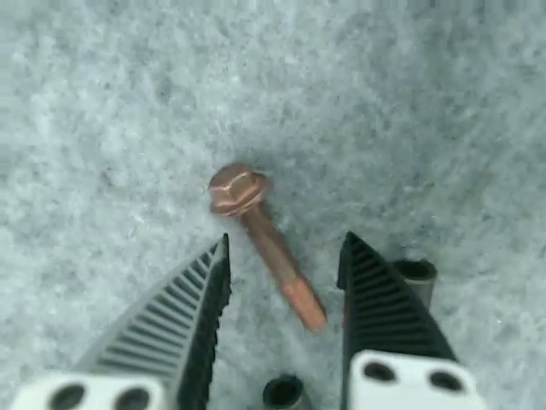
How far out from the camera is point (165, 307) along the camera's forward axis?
0.095m

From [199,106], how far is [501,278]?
0.131 m

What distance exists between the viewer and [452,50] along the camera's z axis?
0.395 ft

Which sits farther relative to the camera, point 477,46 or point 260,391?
point 260,391

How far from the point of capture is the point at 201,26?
11.4cm

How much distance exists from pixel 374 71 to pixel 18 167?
0.122 metres

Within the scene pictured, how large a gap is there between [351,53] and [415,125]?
32mm

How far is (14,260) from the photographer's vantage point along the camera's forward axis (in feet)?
0.478

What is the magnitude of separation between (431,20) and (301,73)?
41 millimetres

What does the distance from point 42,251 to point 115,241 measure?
2.8cm

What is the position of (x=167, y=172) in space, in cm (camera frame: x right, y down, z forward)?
(-3.4, -1.0, 13.2)

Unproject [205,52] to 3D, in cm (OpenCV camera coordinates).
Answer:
(-1.9, -4.6, 11.7)

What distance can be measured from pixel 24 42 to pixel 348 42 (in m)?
0.097

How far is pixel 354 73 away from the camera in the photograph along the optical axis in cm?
12.1

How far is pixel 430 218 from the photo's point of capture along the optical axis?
0.465ft

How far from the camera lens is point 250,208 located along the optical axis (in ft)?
0.423

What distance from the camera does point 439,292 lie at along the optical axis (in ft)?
0.509

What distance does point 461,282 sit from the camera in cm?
15.3

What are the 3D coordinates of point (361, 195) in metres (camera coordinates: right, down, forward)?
(0.034, -0.003, 0.137)
